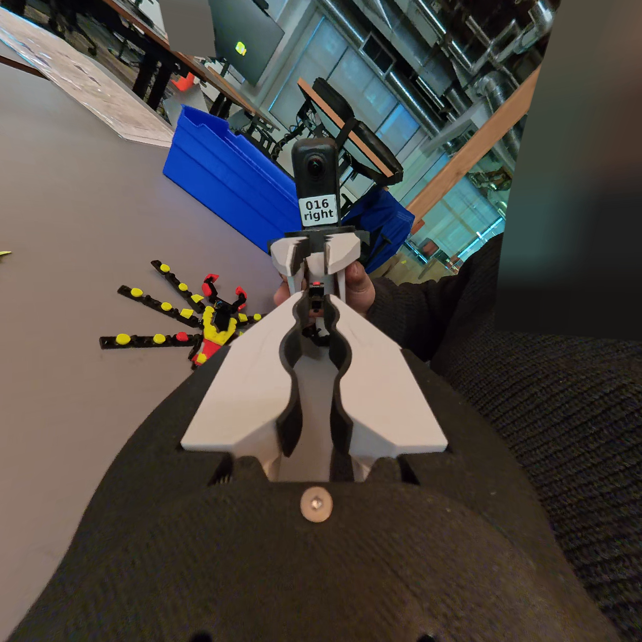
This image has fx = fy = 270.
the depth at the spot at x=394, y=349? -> approximately 0.094 m
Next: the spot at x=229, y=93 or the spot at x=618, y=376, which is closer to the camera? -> the spot at x=618, y=376
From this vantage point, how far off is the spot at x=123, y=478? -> approximately 0.058 m
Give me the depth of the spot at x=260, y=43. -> approximately 4.288 m
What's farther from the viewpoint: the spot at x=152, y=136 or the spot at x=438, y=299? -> the spot at x=152, y=136
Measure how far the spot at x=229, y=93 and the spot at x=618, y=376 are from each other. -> approximately 3.596 m
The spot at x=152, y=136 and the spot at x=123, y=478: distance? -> approximately 0.649 m
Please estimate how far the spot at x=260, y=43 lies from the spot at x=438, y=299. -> approximately 5.961 m
